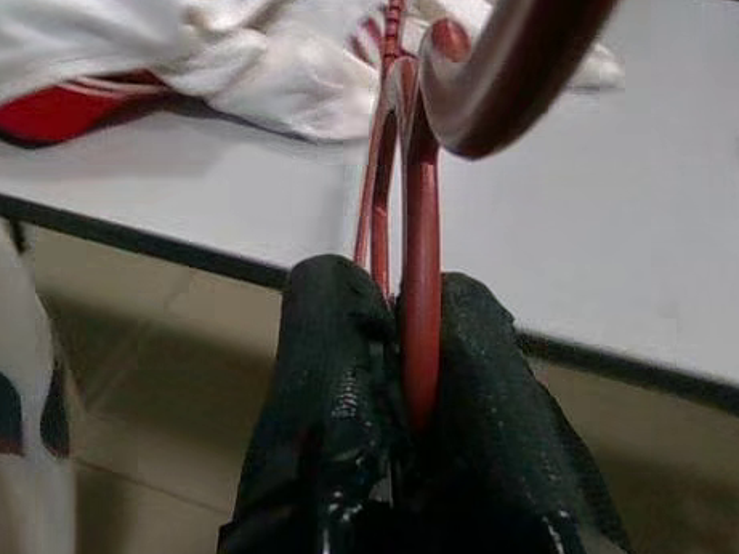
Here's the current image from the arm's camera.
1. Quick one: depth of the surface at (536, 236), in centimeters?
~35.0 cm
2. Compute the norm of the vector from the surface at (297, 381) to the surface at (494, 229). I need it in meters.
~0.296 m
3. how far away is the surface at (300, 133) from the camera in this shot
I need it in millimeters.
~379 mm
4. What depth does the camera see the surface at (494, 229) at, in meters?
~0.349 m
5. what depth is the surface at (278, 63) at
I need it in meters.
~0.367 m
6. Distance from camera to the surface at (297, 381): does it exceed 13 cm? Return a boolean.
false
